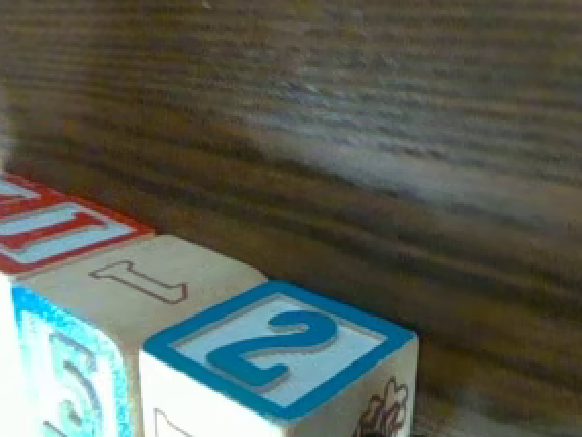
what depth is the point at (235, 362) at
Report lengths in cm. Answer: Roughly 9.2 centimetres from the viewpoint.
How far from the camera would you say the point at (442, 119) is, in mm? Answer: That's 89 millimetres.
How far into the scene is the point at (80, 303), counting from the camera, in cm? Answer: Looks like 10.7 centimetres.
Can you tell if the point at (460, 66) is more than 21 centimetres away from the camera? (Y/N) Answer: N
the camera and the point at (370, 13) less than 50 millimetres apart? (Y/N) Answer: N
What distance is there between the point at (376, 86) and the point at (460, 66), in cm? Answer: My estimate is 1.4 centimetres.
